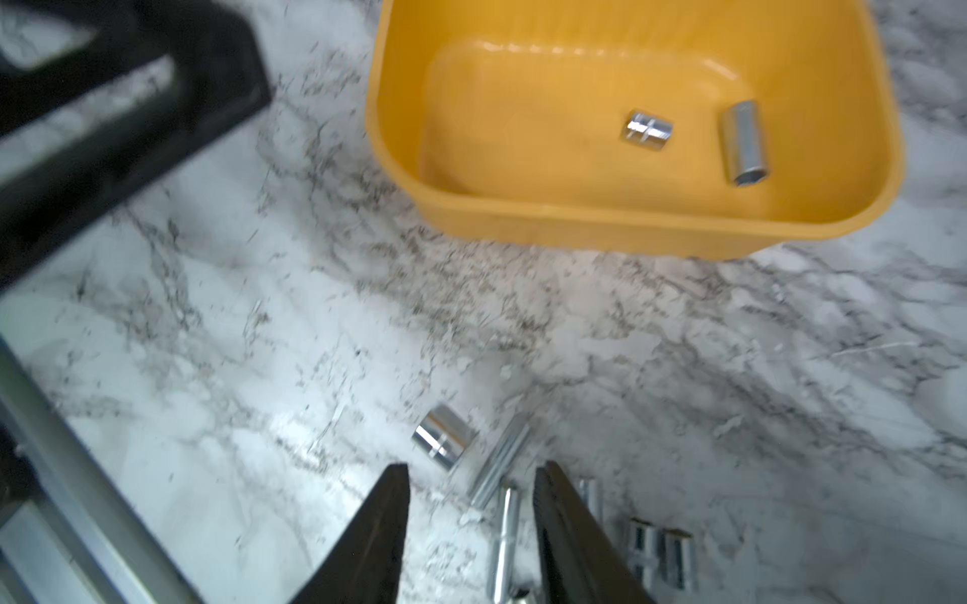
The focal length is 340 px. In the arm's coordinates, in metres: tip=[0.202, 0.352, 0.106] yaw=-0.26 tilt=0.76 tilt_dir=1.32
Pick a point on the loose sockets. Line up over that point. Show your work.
Loose sockets: pixel (445, 437)
Going straight down, the gripper lands at: (473, 447)
Offset right in the picture ≈ -0.016 m
Offset up in the picture ≈ 0.004 m
Picture right, in the arm's axes = (cos(yaw), sin(yaw)) = (cos(-0.26), sin(-0.26)) = (0.966, -0.257)
Picture up, in the arm's axes = (-sin(yaw), cos(yaw)) = (0.257, 0.966)
Move = offset right * picture right + offset up * picture up = -0.016 * (0.966, -0.257) + 0.004 * (0.257, 0.966) = (-0.014, 0.008) m
New position = tip + move = (0.202, 0.352) + (-0.014, 0.008) = (0.188, 0.360) m
Distance to move = sqrt((-0.014)^2 + 0.008^2) = 0.016 m
Lined up already (within 0.02 m)? 0.016 < 0.02, so yes
